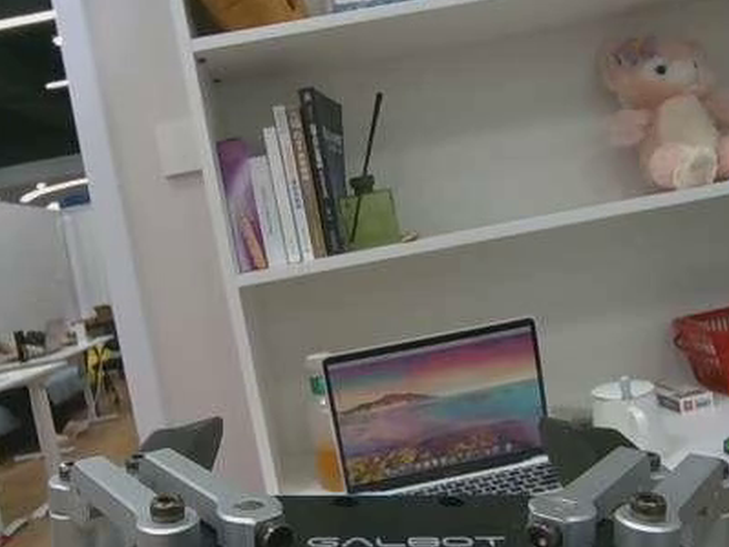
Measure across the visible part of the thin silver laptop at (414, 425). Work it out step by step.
Real span ≈ 29.6 cm
Edges: (337, 440), (545, 402)
Span in pixels = √((545 − 337)² + (440 − 402)²) = 211 px
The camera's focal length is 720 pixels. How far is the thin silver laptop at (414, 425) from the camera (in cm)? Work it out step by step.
Depth = focal length × real span / span in pixels = 720 × 29.6 / 211 = 101.0 cm
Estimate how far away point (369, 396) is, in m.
0.99
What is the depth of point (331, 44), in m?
1.13
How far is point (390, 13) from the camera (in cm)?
103.3
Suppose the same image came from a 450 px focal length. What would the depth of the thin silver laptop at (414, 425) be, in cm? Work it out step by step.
Depth = focal length × real span / span in pixels = 450 × 29.6 / 211 = 63.1 cm
